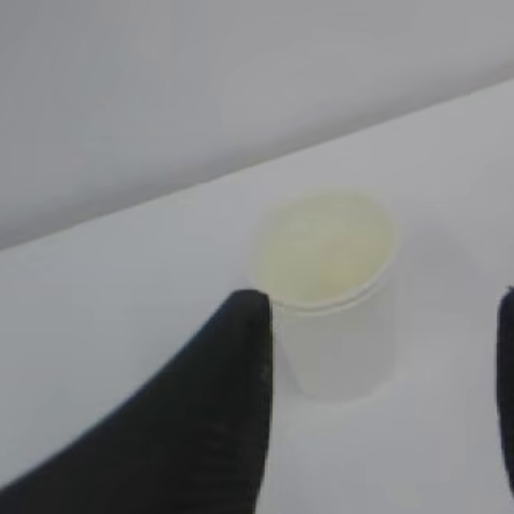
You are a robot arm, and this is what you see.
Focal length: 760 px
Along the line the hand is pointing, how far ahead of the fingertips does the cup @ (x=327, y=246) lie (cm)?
22.4 cm.
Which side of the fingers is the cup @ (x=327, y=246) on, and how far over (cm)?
Left: 2.4 cm.
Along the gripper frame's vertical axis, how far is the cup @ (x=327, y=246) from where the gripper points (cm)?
Down: 10.5 cm.
